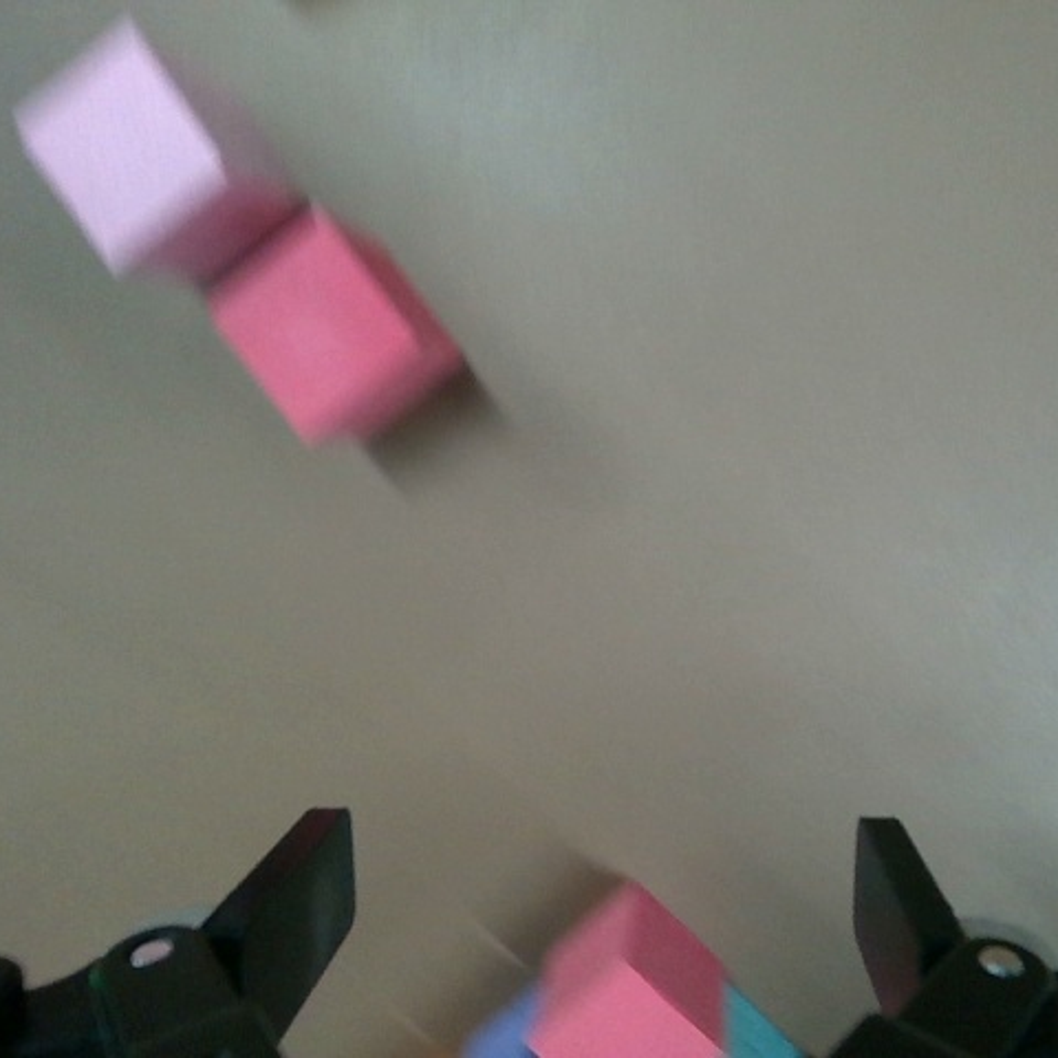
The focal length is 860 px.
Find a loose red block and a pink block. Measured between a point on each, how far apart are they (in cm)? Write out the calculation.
Loose red block: pixel (333, 327), depth: about 31.5 cm
Pink block: pixel (137, 150), depth: about 30.9 cm
Offset across the image: about 9.4 cm
Depth offset = 31.5 - 30.9 = 0.6 cm
Distance = sqrt(offset across the image^2 + depth offset^2) = sqrt(9.4^2 + 0.6^2) = 9.4 cm
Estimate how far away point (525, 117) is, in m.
0.356
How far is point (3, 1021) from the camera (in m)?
0.096
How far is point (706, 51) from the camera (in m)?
0.348
